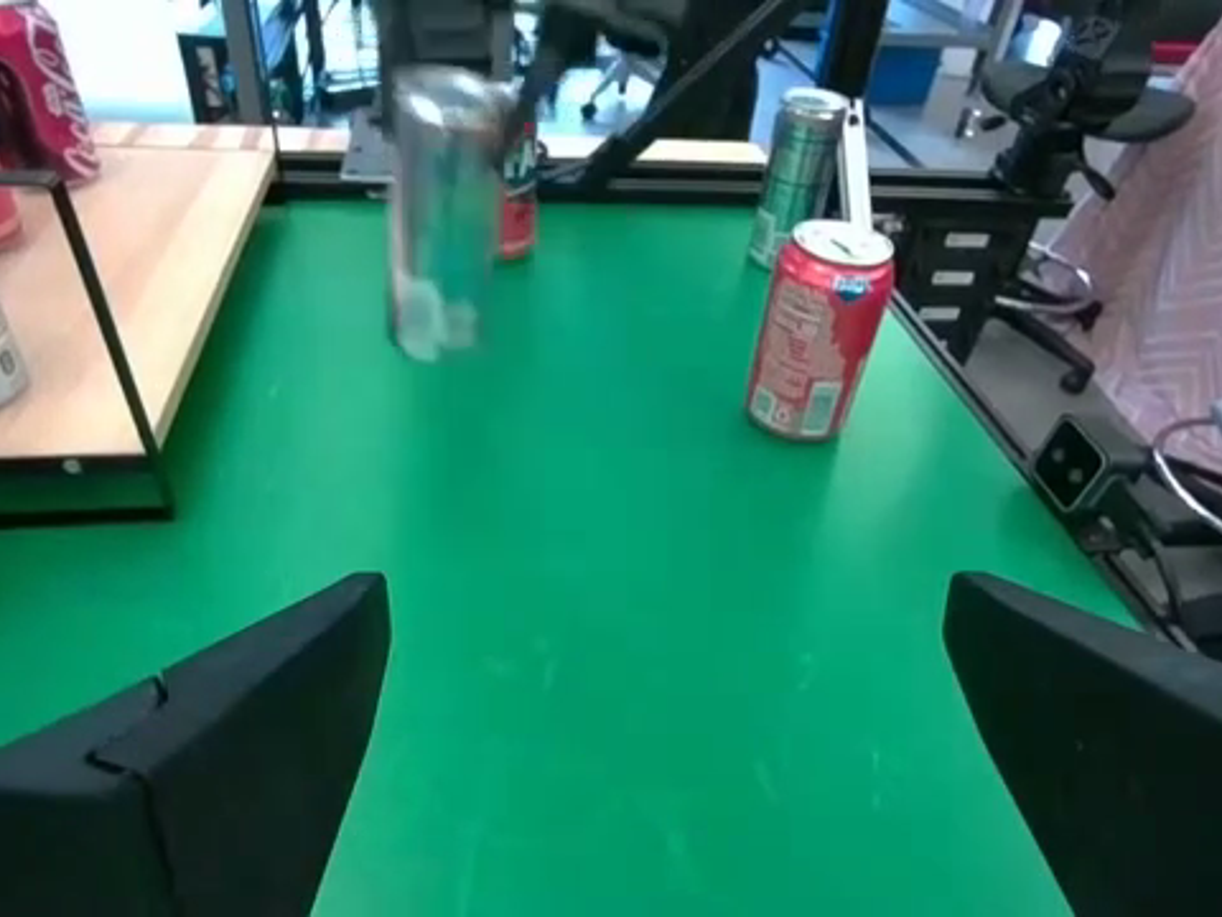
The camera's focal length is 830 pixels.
Prompt: Ignore everything else; how wide is the red can at <831, 276>? A rough figure will do.
Response: 6 centimeters

Prompt: longest dimension the red can at <831, 276>
A rough figure will do.
Response: 13 centimeters

Prompt: Looking at this photo, what's the depth of the red can at <831, 276>? A rough figure will do.
Response: 44 centimeters

